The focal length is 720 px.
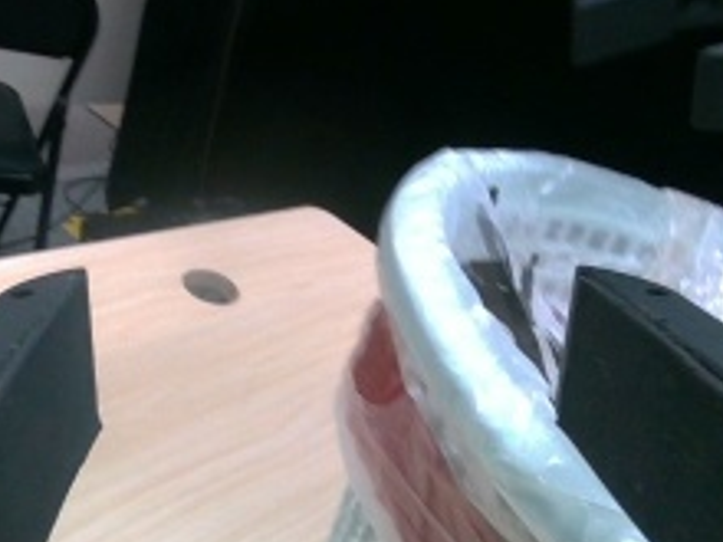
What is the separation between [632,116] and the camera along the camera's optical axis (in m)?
1.281

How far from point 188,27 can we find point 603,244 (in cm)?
145.2

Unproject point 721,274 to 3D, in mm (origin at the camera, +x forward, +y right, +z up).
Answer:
(261, 121, -1)

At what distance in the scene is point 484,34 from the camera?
1409 mm

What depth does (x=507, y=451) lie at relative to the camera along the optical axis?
10.4 cm

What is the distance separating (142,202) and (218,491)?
4.675 ft

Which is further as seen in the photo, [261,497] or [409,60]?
[409,60]

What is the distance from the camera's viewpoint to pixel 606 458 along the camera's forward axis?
0.318ft

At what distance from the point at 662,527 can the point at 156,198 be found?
1.762 m

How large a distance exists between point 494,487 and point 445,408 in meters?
0.019

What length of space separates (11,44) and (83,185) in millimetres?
1014

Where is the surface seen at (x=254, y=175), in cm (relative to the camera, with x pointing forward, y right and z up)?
(179.3, -27.5, 24.2)

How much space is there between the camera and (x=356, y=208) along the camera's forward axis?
1.639 metres

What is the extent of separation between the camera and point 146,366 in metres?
0.479

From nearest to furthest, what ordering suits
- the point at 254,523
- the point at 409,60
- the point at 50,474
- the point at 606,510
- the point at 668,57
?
the point at 50,474 < the point at 606,510 < the point at 254,523 < the point at 668,57 < the point at 409,60

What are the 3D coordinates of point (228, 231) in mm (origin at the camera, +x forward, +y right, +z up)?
(690, -132, 39)

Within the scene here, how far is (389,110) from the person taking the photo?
1553 mm

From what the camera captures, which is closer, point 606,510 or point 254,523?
point 606,510

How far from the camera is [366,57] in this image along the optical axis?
156.4 centimetres

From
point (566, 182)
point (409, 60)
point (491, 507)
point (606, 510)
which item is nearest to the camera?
point (606, 510)

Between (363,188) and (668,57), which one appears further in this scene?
(363,188)

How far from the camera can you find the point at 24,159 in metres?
1.130
